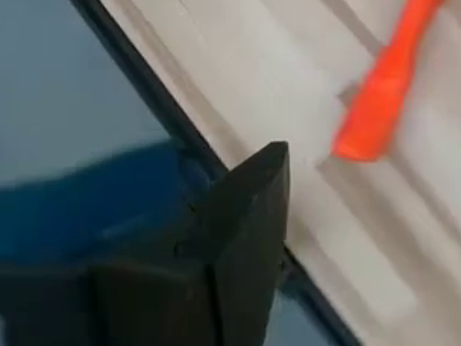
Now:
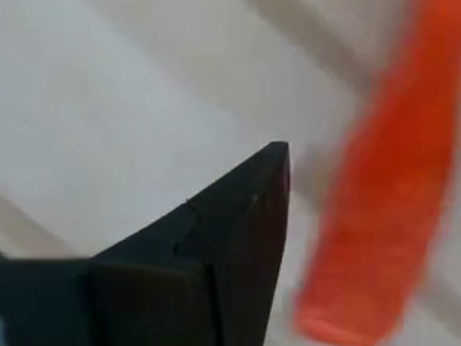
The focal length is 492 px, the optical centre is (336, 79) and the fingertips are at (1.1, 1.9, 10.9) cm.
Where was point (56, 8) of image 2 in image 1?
[248, 6]
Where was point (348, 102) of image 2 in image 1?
[368, 59]
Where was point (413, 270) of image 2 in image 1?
[389, 134]
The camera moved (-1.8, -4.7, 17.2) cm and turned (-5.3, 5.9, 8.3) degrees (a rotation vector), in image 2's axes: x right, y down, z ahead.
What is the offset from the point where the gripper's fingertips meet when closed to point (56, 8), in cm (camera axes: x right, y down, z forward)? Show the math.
Match in image 1: (248, 6)
Lens distortion: small
Without the rotation = (248, 6) rotated by (5.3, -5.9, -8.3) degrees = (179, -26)
Shift in x = 179 − 56 = 123 px
Pixels from centre = 179 − 336 = -157 px
Depth = (focal length × move right − pixels from centre × move ahead) ÷ shift = (492 × (-1.8) − (-157) × 17.2) ÷ 123 = (-885.6 − (-2700.4)) ÷ 123 = 1814.8 ÷ 123 = 14.8 cm
Right of the camera = (x − centre x) × depth ÷ focal length = (56 − 336) × 14.8 ÷ 492 = -8.4 cm
Down from the camera = (y − centre y) × depth ÷ focal length = (8 − 79) × 14.8 ÷ 492 = -2.1 cm
Offset = (right, down, depth) − fingertips = (-8.4, -2.1, 14.8) − (1.1, 1.9, 10.9) = (-9.5, -4.0, 3.9) cm
Between the fingers? no
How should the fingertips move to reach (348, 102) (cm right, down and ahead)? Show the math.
Match in image 1: (368, 59)
Lens distortion: small
Without the rotation = (368, 59) rotated by (5.3, -5.9, -8.3) degrees = (311, 12)
Shift in y = 12 − 102 = -90 px
Pixels from centre = 12 − 79 = -67 px
Depth = (focal length × move down − pixels from centre × move ahead) ÷ shift = (492 × (-4.7) − (-67) × 17.2) ÷ (-90) = (-2312.4 − (-1152.4)) ÷ (-90) = -1160 ÷ (-90) = 12.9 cm
Right of the camera = (x − centre x) × depth ÷ focal length = (348 − 336) × 12.9 ÷ 492 = 0.3 cm
Down from the camera = (y − centre y) × depth ÷ focal length = (102 − 79) × 12.9 ÷ 492 = 0.6 cm
Offset = (right, down, depth) − fingertips = (0.3, 0.6, 12.9) − (1.1, 1.9, 10.9) = (-0.8, -1.3, 2.0) cm
Between the fingers? no
